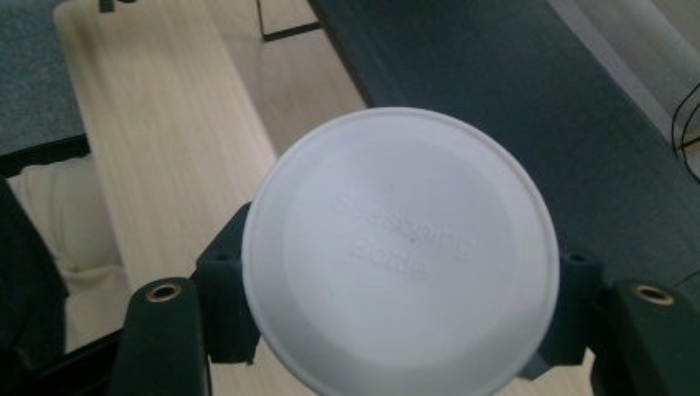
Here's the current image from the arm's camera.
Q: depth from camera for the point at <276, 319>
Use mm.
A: 72 mm
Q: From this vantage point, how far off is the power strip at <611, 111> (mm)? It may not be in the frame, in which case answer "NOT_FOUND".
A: NOT_FOUND
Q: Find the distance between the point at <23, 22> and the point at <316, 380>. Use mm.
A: 1624 mm
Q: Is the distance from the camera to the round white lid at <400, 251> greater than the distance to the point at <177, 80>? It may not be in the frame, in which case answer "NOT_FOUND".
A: no
